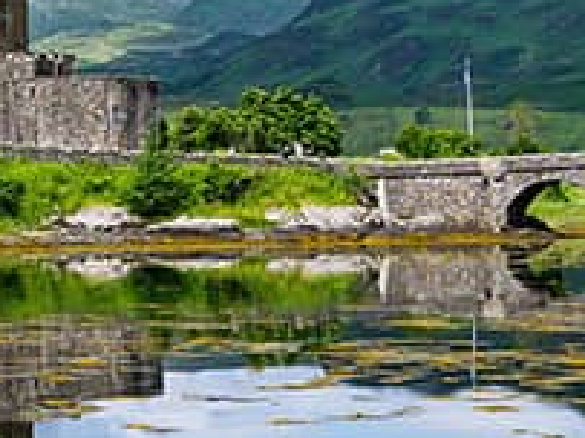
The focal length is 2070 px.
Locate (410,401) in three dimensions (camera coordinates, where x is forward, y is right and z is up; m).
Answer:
(36.17, 2.03, -3.17)

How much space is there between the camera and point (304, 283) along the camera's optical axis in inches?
2455

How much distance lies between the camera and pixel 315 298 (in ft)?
188

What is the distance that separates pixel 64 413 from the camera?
1365 inches

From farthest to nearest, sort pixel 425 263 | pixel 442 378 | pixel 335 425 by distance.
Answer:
pixel 425 263 → pixel 442 378 → pixel 335 425

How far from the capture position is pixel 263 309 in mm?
53986

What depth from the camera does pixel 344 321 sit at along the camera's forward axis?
50.7 m

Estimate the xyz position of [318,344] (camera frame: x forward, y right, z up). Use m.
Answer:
(45.83, 0.56, -2.76)

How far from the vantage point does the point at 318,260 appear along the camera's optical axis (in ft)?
239

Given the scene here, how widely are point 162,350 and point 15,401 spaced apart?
8913 mm

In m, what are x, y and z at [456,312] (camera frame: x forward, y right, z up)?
(52.93, 4.14, -2.37)

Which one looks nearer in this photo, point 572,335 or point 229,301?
point 572,335

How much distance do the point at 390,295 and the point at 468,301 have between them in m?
2.63

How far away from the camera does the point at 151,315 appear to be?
52.1 meters

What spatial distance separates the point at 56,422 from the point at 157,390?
4679mm

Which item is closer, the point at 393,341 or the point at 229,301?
the point at 393,341

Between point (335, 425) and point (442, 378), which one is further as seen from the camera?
point (442, 378)

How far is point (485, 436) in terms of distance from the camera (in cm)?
3222

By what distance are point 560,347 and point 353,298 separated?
41.7ft

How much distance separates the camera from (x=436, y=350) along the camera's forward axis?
44.6m

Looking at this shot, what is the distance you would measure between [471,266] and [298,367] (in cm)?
2880

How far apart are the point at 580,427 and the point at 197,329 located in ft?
56.2

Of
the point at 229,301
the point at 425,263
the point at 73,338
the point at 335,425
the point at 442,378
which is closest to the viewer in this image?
the point at 335,425
